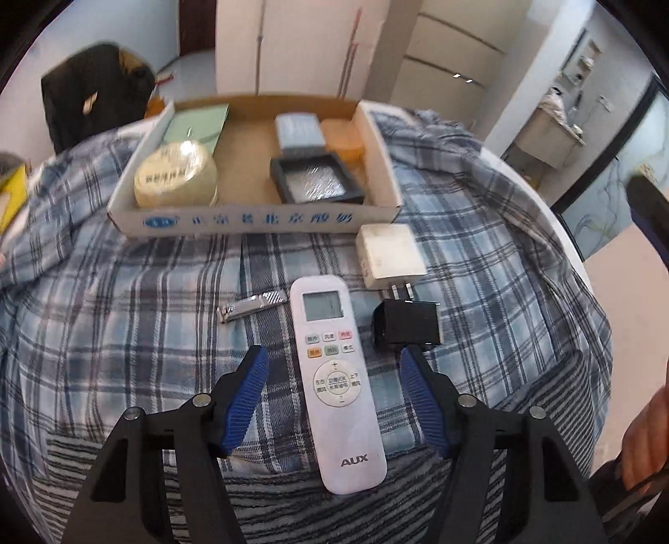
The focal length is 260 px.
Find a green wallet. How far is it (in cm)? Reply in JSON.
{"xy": [196, 124], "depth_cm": 21.2}
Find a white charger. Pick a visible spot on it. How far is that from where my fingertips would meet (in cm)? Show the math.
Where the fingertips would meet: pixel (333, 349), depth ~ 13.1 cm
White charger: pixel (391, 256), depth ~ 18.8 cm
Forward = object depth - fingertip depth = 18.8 - 13.1 = 5.7 cm
Right of the fingertips ~ 4.2 cm
Down from the fingertips ~ -5.4 cm
Total distance = sqrt(forward**2 + right**2 + down**2) = sqrt(5.7**2 + 4.2**2 + (-5.4)**2) = 8.9 cm
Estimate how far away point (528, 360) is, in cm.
19.3
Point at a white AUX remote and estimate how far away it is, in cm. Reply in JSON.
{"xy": [334, 376], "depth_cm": 14.5}
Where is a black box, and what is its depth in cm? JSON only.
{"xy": [316, 179], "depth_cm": 21.9}
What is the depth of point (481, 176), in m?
0.254
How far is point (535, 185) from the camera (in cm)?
186.1
